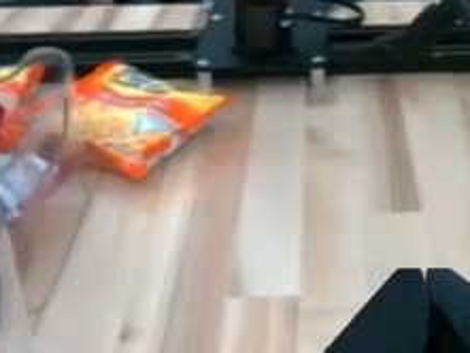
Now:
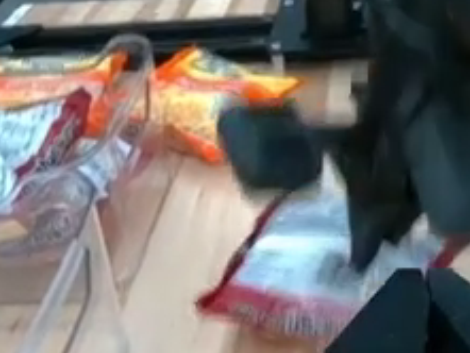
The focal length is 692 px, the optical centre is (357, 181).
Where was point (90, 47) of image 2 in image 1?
[5, 58]
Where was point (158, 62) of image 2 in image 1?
[79, 76]
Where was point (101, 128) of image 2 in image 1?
[14, 144]
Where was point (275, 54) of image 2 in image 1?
[202, 70]
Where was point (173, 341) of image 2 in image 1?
out of view
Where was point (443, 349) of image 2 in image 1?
on the gripper
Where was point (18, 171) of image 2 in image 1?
out of view
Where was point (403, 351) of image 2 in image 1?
on the gripper
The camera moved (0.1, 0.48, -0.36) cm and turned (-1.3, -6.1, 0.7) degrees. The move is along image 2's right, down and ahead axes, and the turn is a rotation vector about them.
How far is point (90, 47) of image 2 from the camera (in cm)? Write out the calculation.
Same point in image 1: (5, 58)
Lens distortion: small
With the camera's turn undone = (5, 58) rotated by (1.3, 6.1, -0.7) degrees = (91, 52)
Shift in y = 52 - 47 = 5 px, too small to triangulate
Depth: about 73.3 cm
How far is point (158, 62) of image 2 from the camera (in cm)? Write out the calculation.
Same point in image 1: (79, 76)
Lens distortion: small
With the camera's turn undone = (79, 76) rotated by (1.3, 6.1, -0.7) degrees = (159, 67)
Shift in y = 67 - 62 = 5 px, too small to triangulate
Depth: about 69.3 cm
